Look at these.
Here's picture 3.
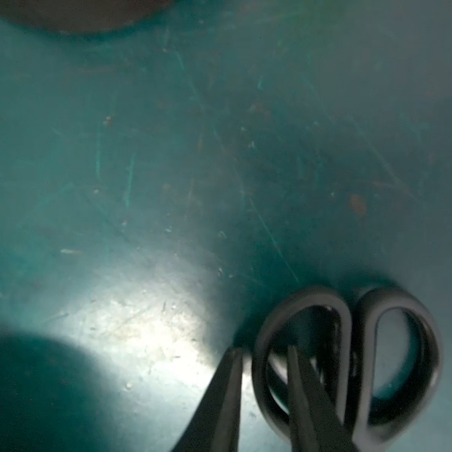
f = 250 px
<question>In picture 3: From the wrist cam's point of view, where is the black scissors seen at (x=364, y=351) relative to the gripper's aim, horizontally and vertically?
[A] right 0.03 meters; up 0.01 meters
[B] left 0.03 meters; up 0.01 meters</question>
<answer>[A]</answer>
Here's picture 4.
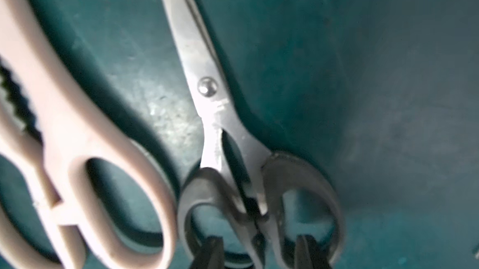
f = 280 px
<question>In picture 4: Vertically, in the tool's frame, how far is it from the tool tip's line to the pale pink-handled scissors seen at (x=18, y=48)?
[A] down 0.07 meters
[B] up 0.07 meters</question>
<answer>[B]</answer>
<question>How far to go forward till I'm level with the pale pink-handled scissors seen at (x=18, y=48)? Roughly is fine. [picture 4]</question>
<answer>0.01 meters</answer>
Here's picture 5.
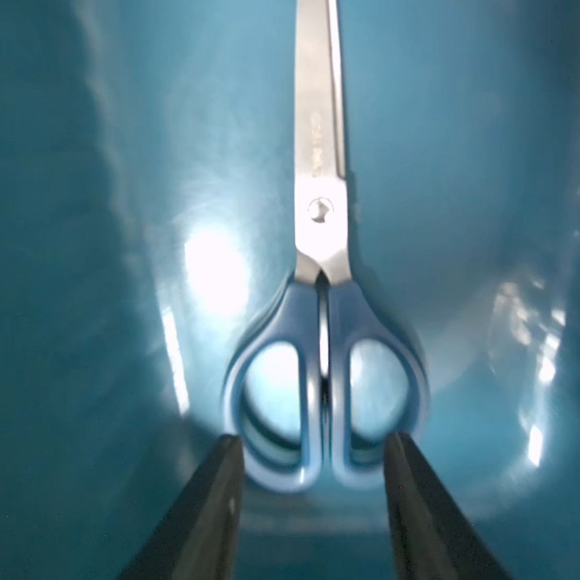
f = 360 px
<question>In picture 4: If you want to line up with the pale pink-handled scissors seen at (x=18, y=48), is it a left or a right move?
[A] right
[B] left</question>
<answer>[B]</answer>
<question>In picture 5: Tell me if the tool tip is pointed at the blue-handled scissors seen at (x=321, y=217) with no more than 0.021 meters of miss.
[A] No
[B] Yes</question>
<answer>[A]</answer>
